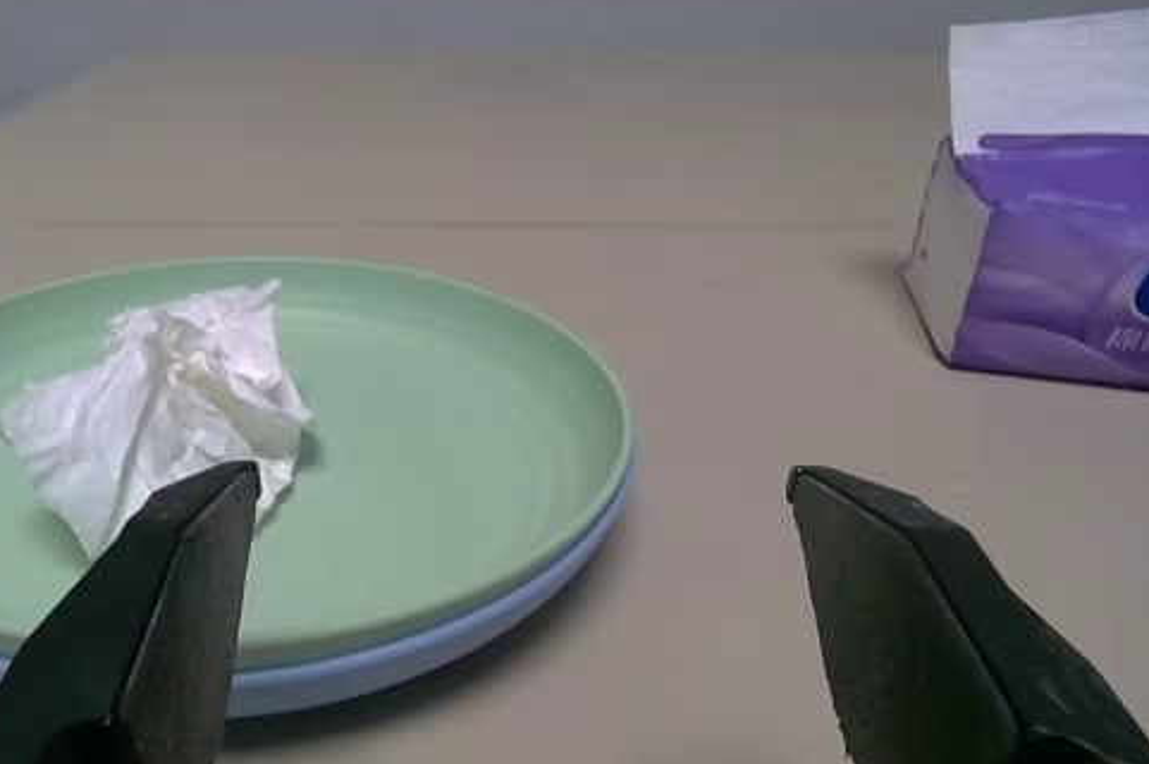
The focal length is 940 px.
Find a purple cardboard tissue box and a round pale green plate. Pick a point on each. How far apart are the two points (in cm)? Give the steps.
Purple cardboard tissue box: pixel (1052, 268), depth ≈ 28.7 cm
Round pale green plate: pixel (469, 447), depth ≈ 24.2 cm
Offset across the image ≈ 18.9 cm
Depth offset = 28.7 - 24.2 = 4.5 cm
Total distance = sqrt(offset across the image^2 + depth offset^2) = sqrt(18.9^2 + 4.5^2) = 19.4 cm
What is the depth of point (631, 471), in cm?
21.3
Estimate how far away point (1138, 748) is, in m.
0.07
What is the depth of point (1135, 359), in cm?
29.2
